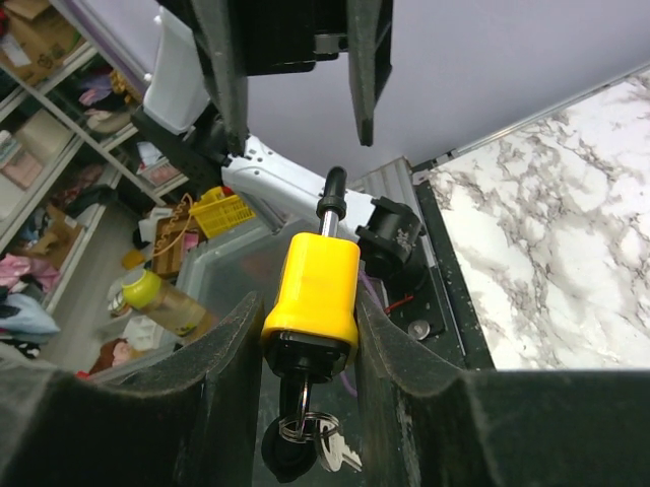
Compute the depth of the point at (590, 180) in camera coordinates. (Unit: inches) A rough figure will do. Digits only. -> 21
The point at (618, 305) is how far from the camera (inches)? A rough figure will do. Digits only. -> 17
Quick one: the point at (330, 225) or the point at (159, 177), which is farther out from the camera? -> point at (159, 177)
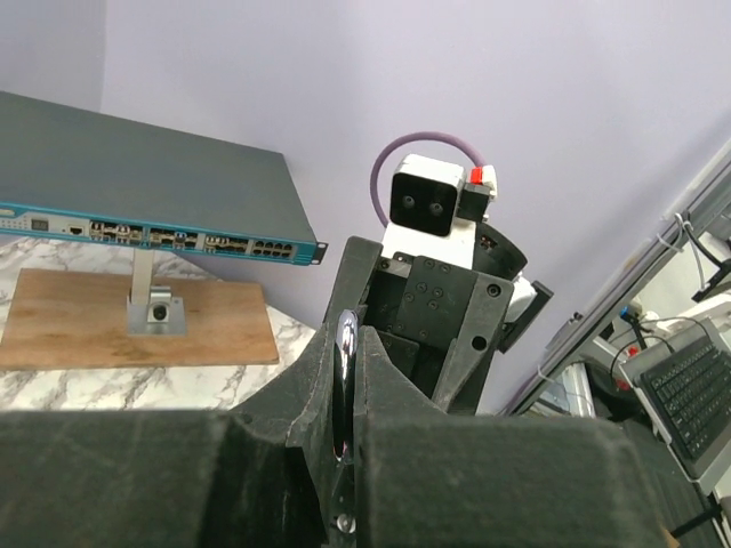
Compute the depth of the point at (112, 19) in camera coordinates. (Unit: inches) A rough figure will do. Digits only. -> 32
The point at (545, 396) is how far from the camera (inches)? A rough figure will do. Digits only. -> 45
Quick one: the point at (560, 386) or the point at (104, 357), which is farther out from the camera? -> point at (560, 386)
